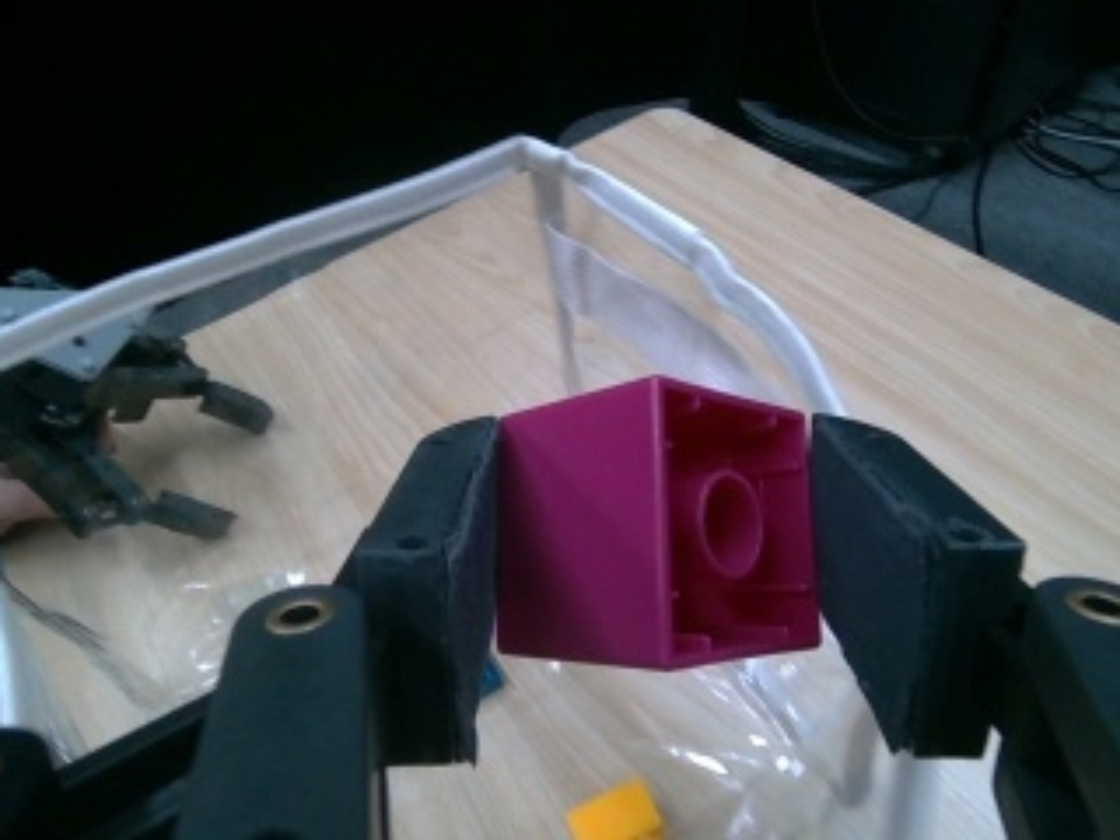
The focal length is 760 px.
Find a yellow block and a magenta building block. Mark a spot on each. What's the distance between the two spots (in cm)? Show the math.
Yellow block: pixel (621, 806), depth ≈ 27.9 cm
Magenta building block: pixel (656, 530), depth ≈ 8.7 cm
Offset across the image ≈ 13.0 cm
Depth offset = 27.9 - 8.7 = 19.2 cm
Distance = √(offset across the image² + depth offset²) = √(13.0² + 19.2²) = 23.2 cm
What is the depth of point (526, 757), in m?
0.33
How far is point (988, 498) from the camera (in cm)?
38.9
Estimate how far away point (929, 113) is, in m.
1.58
